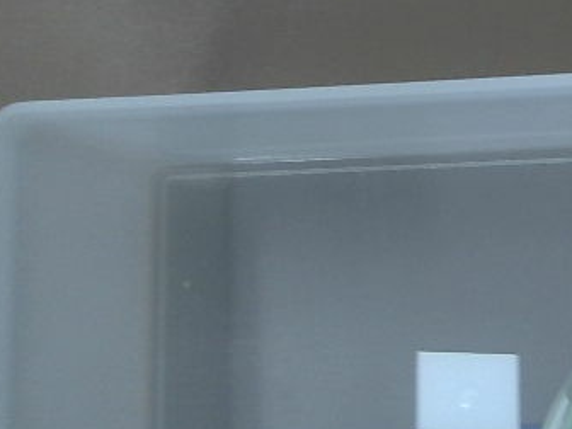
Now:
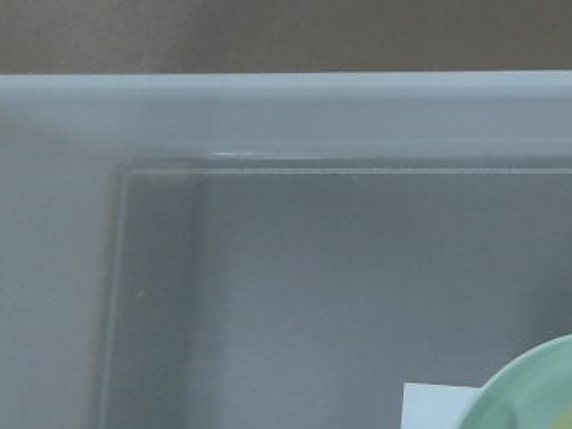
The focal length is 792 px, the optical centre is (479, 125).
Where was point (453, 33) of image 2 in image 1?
[444, 43]
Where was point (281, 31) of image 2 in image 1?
[293, 49]
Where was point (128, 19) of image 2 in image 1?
[156, 45]
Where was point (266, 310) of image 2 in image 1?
[295, 294]
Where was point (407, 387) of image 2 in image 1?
[421, 355]
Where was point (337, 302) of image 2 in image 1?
[356, 284]
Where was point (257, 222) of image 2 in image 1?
[282, 218]
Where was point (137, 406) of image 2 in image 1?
[188, 382]
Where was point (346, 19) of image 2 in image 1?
[349, 35]
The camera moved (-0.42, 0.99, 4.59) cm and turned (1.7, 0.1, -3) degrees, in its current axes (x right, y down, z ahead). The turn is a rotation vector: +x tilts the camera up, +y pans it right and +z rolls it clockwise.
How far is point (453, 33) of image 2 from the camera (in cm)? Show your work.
Same point in image 1: (444, 43)
Lens distortion: small
With the camera's turn undone = (444, 43) rotated by (-1.7, -0.1, 3) degrees = (446, 65)
Parallax in y = 65 − 33 = 32 px
Pixels from centre = 65 − 125 = -60 px
Depth = (focal length × move down − pixels from centre × move ahead) / parallax = (792 × 0.99 − (-60) × 4.59) / 32 = (784.08 − (-275.4)) / 32 = 1059.48 / 32 = 33.1 cm
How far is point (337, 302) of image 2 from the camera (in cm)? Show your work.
Same point in image 1: (356, 284)
Lens distortion: small
With the camera's turn undone = (356, 284) rotated by (-1.7, -0.1, 3) degrees = (345, 302)
Parallax in x = 345 − 337 = 8 px, too small to triangulate
Estimated depth ≈ 32.1 cm
